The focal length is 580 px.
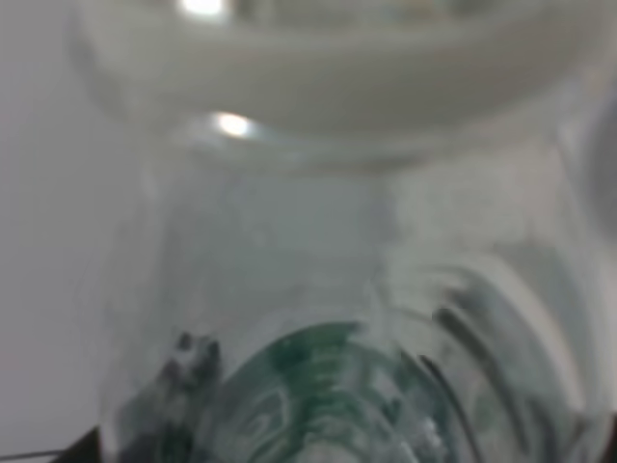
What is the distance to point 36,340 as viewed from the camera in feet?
0.599

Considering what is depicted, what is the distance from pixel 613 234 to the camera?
0.189 meters

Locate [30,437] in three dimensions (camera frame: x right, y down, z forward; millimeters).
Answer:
(-85, 65, 182)

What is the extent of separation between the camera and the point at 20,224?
0.178m

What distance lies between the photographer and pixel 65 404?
18.4 cm

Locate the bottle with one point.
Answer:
(329, 289)

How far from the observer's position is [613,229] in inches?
7.45

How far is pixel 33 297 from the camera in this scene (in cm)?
18.1

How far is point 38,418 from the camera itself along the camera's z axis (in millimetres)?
184

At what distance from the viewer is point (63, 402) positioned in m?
0.184
